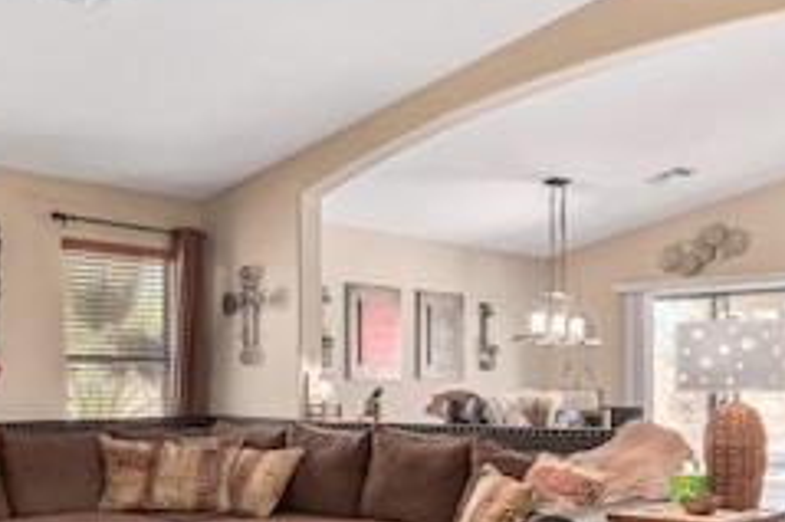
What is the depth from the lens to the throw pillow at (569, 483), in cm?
435.2
